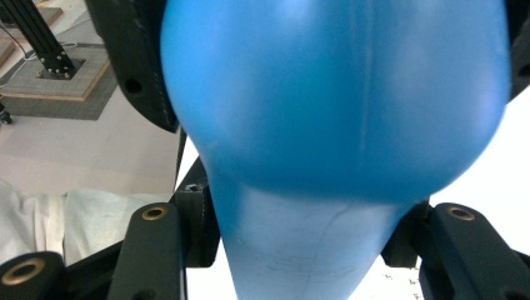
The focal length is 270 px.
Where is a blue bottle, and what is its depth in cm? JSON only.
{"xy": [339, 96], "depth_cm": 3.8}
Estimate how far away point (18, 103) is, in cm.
139.2
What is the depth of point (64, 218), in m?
0.380
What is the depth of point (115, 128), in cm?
130.4
